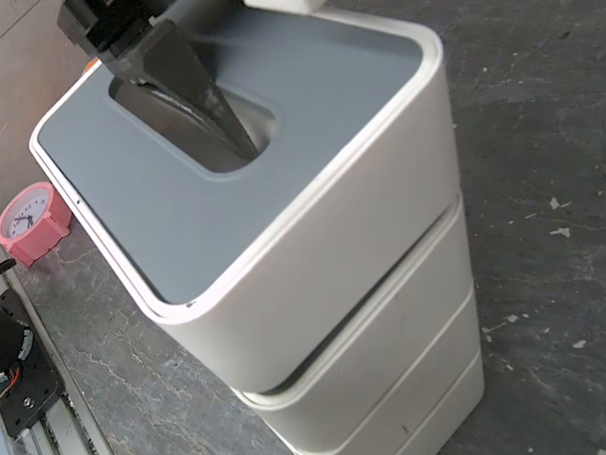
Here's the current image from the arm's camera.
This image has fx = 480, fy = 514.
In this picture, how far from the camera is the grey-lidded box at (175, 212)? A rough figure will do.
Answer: 7 inches
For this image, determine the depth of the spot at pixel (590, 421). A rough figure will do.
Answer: 13 inches
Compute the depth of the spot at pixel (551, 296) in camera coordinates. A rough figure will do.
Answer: 15 inches
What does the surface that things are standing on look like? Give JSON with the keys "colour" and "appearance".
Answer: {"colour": "dark grey", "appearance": "stone-like, with pale marks and thin vein-like lines"}
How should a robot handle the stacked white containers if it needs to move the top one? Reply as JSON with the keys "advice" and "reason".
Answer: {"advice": "Lift the top container slowly and keep it level", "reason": "It rests on other containers, which could shift or topple if it is pulled sideways"}
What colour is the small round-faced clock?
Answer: The clock is pink with a pale face.
